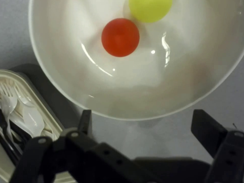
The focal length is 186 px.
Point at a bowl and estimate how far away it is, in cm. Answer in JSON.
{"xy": [139, 102], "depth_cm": 21.6}
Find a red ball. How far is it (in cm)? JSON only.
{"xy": [120, 37], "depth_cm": 18.4}
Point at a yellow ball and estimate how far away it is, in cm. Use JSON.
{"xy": [150, 9], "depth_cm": 17.6}
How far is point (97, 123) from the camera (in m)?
0.320
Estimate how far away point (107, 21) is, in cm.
20.8
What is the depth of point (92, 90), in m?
0.218
